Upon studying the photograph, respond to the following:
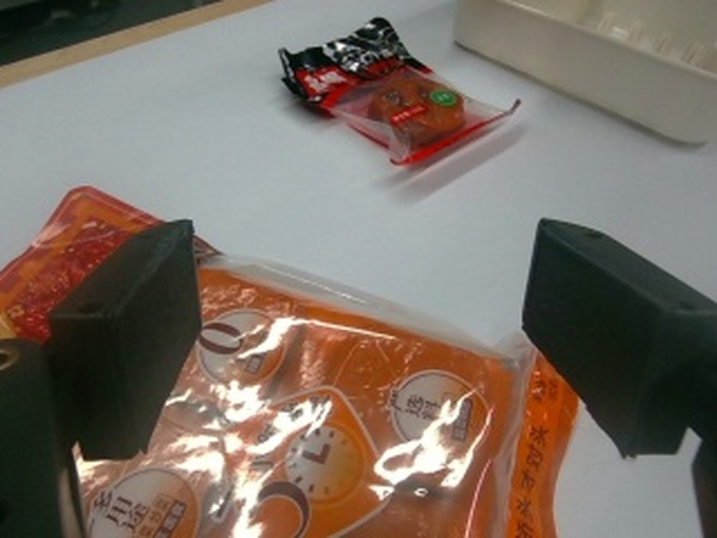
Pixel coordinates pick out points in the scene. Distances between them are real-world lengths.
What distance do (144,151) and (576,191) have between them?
0.268 meters

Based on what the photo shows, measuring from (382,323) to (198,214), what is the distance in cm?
12.5

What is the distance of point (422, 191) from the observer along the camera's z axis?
29.2cm

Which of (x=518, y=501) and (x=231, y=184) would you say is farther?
(x=231, y=184)

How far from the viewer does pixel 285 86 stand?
0.361 meters

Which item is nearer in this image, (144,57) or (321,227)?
(321,227)

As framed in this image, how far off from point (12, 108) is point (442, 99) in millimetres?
292

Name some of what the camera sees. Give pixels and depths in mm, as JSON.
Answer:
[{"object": "shiny orange packet", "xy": [308, 413], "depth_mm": 175}]

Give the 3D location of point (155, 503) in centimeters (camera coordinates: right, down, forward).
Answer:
(-6.5, 7.5, 15.2)

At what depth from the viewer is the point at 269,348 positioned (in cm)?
19.1

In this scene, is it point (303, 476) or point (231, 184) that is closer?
point (303, 476)

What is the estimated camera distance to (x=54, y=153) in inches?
11.48

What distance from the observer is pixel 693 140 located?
33.2 centimetres

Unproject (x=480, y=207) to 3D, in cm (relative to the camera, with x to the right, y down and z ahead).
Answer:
(7.0, -3.6, 28.6)

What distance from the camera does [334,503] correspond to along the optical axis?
15.5 cm

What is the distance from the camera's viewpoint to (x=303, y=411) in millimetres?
176

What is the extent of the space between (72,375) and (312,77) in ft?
1.046

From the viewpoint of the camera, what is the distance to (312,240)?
0.258m
